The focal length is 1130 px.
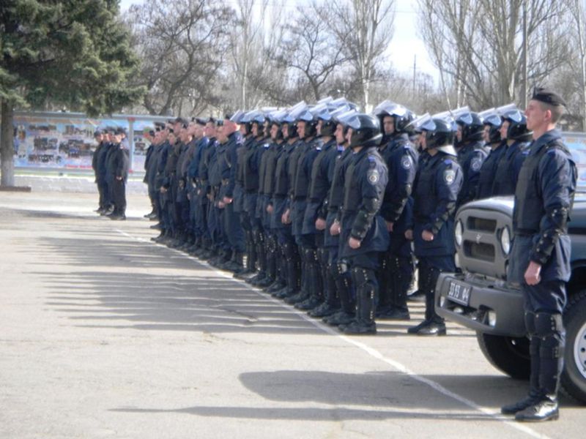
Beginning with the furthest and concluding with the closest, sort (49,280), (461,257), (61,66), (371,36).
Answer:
(371,36) > (61,66) > (49,280) > (461,257)

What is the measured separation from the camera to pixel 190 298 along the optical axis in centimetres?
1360

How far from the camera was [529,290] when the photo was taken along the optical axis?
24.4 ft

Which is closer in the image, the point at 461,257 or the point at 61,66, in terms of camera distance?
the point at 461,257

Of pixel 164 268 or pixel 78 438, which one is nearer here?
pixel 78 438

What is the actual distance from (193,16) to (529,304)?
165 feet

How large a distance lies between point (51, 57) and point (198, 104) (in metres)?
21.6

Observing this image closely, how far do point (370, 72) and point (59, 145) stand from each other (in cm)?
2021

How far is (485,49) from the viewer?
3547cm

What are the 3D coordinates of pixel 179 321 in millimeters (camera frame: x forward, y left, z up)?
(11562, 1154, -1042)

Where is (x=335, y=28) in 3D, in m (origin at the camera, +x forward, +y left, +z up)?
(52.91, -1.96, 8.90)

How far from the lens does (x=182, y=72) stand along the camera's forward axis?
56.5 meters

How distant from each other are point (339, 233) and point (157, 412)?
4.40 m

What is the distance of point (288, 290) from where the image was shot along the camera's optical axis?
13.8m

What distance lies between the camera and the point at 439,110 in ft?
198

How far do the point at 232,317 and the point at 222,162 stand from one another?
18.7 ft

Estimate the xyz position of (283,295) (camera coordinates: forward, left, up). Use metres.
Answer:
(13.74, 0.11, -0.93)

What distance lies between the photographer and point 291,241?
45.3ft

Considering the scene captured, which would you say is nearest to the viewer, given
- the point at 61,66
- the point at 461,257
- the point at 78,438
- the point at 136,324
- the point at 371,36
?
the point at 78,438

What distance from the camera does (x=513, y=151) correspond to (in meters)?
12.8

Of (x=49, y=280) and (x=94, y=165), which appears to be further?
(x=94, y=165)

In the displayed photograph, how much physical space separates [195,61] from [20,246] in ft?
123

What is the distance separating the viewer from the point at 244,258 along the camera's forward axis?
19156mm
